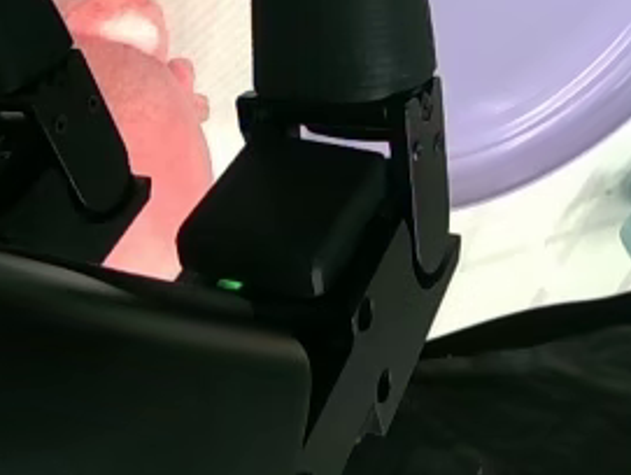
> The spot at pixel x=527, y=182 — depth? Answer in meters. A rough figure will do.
about 0.43 meters
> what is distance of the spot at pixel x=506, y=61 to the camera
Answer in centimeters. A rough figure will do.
about 39 centimeters
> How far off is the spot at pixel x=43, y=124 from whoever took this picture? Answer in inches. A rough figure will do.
about 5 inches
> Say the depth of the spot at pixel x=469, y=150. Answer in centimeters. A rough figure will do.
about 42 centimeters
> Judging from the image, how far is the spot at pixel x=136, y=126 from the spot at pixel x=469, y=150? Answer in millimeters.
about 247 millimeters
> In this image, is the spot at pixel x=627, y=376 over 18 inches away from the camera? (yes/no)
yes
